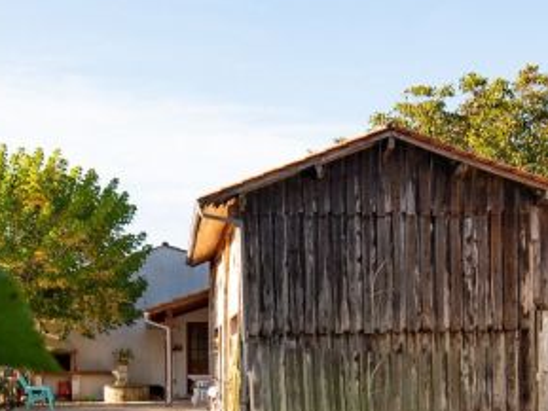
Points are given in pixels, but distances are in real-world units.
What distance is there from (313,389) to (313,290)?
123cm

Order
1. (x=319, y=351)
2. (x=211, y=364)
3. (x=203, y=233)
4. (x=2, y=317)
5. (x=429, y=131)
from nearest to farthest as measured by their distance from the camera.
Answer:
(x=2, y=317) → (x=319, y=351) → (x=203, y=233) → (x=211, y=364) → (x=429, y=131)

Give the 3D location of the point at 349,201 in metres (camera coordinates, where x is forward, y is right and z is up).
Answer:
(13.78, 0.95, 0.04)

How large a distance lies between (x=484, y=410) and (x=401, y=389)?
3.75 ft

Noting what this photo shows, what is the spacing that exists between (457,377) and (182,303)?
10264mm

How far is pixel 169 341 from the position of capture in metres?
24.3

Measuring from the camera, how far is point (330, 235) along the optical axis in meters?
13.7

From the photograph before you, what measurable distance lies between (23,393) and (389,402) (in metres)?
11.0

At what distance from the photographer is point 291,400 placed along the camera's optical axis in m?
13.4

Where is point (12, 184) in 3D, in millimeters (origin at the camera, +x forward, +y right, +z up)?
(26133, -6360, 513)

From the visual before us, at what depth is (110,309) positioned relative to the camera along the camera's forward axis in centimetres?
2580

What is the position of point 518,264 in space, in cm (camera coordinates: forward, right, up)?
(1410, 311, -76)

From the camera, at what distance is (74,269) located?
83.0ft

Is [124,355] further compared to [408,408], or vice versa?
[124,355]

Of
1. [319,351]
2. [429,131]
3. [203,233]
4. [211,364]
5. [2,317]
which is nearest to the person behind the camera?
[2,317]

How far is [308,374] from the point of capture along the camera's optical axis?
532 inches

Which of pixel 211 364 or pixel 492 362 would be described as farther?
pixel 211 364

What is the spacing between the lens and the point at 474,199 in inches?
551

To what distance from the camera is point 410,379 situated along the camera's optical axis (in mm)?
13678

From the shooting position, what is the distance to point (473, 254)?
14.0 metres

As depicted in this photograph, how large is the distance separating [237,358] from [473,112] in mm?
16400

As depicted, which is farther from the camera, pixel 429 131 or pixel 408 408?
pixel 429 131

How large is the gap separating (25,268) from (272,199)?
1238 centimetres
